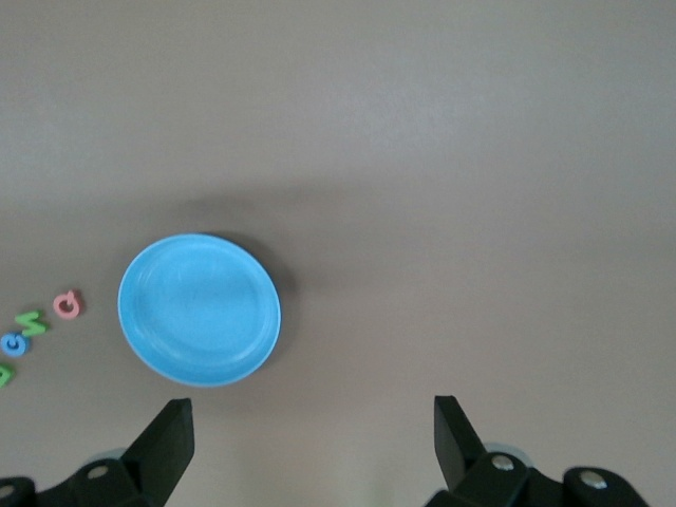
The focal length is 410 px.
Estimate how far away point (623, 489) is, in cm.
9.2
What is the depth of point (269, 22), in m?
0.438
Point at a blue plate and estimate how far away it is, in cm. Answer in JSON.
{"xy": [201, 314], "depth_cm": 51.7}
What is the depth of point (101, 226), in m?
0.494
